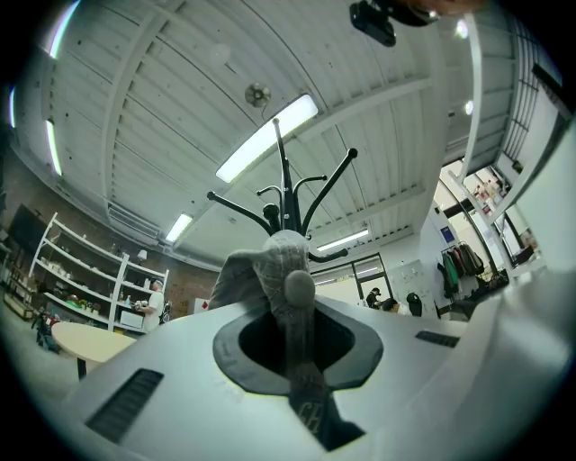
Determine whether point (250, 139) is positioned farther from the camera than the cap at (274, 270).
Yes.
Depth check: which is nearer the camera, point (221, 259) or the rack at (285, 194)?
rack at (285, 194)
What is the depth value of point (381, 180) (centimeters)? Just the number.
187
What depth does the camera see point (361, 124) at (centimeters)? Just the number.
120
